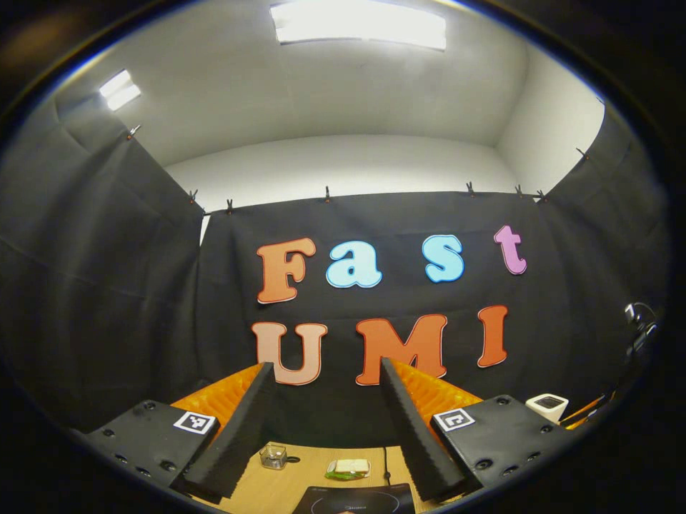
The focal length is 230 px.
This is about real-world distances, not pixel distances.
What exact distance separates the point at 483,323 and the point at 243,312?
906mm

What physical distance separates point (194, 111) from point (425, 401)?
2.50m

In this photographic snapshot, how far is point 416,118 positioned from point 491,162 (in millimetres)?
875

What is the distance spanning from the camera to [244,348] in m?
0.74

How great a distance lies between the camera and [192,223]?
857 mm

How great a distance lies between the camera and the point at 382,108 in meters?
1.63

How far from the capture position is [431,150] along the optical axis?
178.8 cm

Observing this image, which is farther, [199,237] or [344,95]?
[344,95]

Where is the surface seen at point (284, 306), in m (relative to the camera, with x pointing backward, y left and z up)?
(-0.781, 0.209, -0.203)

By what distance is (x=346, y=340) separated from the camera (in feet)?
2.37

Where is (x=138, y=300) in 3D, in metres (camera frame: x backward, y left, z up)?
(-0.493, 0.639, -0.161)

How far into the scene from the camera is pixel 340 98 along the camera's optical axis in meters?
1.54

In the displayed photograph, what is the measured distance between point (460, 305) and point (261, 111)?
7.279 feet

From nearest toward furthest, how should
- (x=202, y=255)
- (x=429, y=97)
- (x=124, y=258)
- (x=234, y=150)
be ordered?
1. (x=124, y=258)
2. (x=202, y=255)
3. (x=429, y=97)
4. (x=234, y=150)

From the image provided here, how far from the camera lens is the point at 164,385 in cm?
46.9

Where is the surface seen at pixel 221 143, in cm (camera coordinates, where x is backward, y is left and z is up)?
(-185.9, 122.8, 135.7)

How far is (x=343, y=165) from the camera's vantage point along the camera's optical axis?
1.75 m

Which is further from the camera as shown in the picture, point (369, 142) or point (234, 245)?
point (369, 142)

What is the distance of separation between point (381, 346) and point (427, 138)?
214.8 centimetres

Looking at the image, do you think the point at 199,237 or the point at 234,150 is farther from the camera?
the point at 234,150

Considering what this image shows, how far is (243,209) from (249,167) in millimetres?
1126

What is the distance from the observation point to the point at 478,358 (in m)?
0.65

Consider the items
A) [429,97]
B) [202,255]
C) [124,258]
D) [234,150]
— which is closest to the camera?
[124,258]
